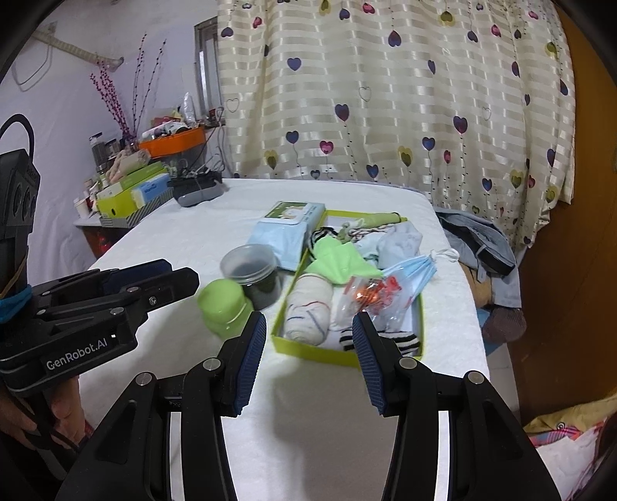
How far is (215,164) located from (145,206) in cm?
42.0

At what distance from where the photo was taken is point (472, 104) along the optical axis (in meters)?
0.52

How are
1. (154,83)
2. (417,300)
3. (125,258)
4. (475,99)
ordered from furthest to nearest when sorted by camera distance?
(154,83)
(475,99)
(125,258)
(417,300)

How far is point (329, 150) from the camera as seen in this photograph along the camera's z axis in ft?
2.52

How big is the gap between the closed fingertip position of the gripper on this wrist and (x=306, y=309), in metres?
0.10

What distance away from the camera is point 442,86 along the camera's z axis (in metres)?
0.53

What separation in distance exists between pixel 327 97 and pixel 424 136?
34.6 centimetres

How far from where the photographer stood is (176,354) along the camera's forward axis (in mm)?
236

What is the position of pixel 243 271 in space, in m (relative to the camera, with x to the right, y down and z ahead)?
(-0.074, 0.015, 0.269)

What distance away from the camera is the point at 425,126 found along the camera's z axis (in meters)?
0.61

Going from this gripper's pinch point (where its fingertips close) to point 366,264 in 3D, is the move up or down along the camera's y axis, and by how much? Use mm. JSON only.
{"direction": "up", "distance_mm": 30}

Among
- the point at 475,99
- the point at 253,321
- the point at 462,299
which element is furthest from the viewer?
the point at 475,99

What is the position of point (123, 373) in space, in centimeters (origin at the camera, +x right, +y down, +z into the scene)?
(-22.9, 14.4, 20.4)

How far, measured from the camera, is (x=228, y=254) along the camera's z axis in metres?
0.29

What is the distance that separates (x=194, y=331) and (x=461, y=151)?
93.5 cm

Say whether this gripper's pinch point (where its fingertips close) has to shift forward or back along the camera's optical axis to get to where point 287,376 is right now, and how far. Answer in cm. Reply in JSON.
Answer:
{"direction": "forward", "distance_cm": 8.8}

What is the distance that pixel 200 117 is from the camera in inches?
32.74

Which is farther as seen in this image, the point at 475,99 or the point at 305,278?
the point at 475,99

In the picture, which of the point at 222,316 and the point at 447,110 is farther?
the point at 447,110

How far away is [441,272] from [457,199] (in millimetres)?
635

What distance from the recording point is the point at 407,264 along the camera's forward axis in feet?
0.80

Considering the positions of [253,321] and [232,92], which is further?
[232,92]

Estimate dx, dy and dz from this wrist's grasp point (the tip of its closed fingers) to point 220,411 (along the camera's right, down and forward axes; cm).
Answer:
(-2.9, 1.3, -6.8)

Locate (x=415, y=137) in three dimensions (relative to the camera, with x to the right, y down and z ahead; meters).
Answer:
(0.358, -0.397, 0.650)

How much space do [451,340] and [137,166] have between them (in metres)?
1.00

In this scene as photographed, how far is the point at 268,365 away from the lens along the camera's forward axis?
229mm

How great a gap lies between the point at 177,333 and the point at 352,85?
0.78 m
